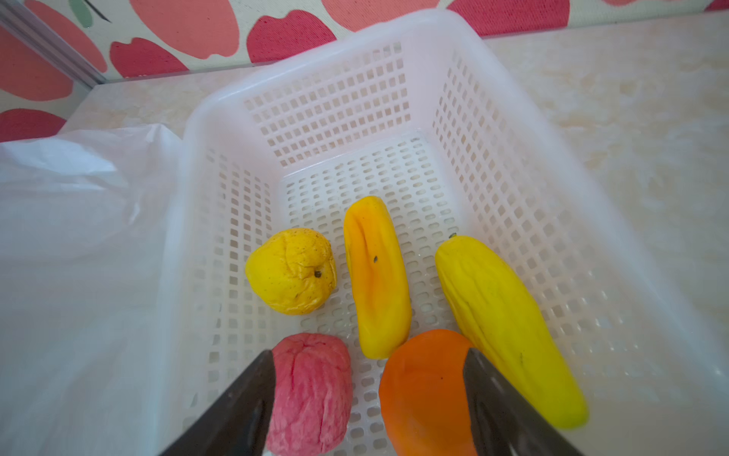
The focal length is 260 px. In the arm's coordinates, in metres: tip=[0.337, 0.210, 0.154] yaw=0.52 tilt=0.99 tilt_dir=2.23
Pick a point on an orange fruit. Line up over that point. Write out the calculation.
Orange fruit: pixel (422, 391)
Where the gripper would land: (389, 365)
Gap right in the picture ~ 0.017 m
Gap up in the picture ~ -0.012 m
Picture right, in the arm's axes = (cos(yaw), sin(yaw)) = (cos(0.52), sin(0.52)) = (0.868, 0.497)
Picture up, in the arm's axes = (-sin(yaw), cos(yaw)) = (-0.497, 0.868)
Move = gap right * picture right + gap up * picture up = 0.017 * (0.868, 0.497) + (-0.012) * (-0.497, 0.868) = (0.021, -0.002) m
Target = tip + move = (0.337, 0.210) + (0.021, -0.002) = (0.358, 0.208) m
Distance to move = sqrt(0.021**2 + (-0.002)**2) = 0.021 m
Lined up before moving (within 0.02 m)? 0.021 >= 0.02, so no
